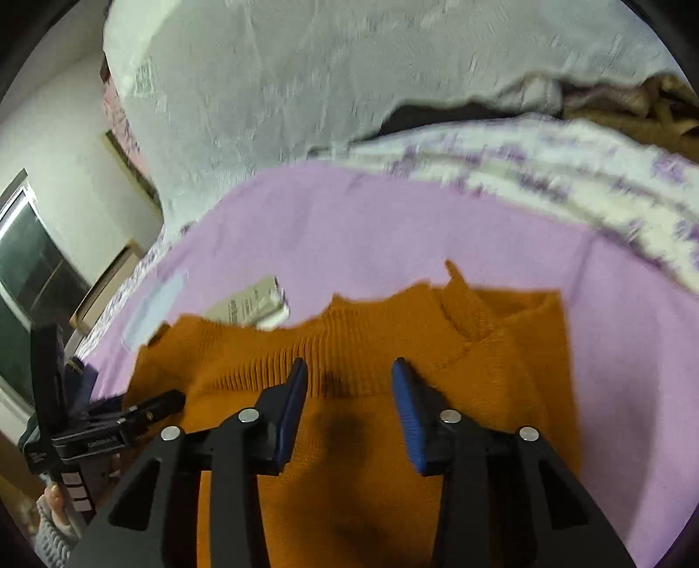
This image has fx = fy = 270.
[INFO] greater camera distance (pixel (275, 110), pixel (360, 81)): Pixel (275, 110)
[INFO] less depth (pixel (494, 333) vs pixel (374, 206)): Pixel (494, 333)
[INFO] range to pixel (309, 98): 16.0 inches
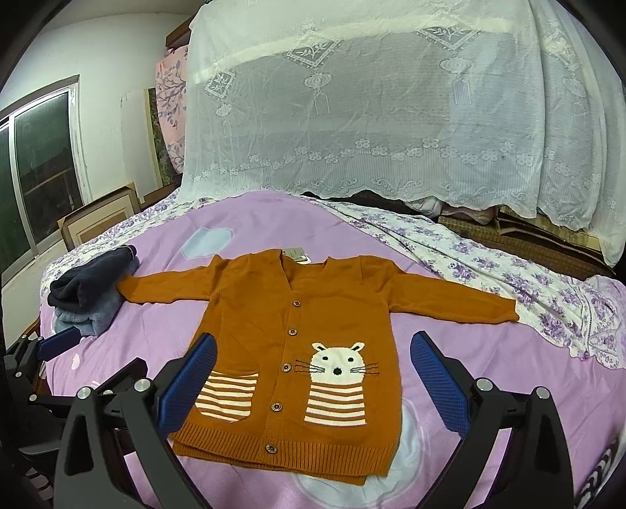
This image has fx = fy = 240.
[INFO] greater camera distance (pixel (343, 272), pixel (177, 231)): Pixel (177, 231)
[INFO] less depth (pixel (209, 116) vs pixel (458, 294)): Pixel (458, 294)
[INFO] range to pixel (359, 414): 9.5 inches
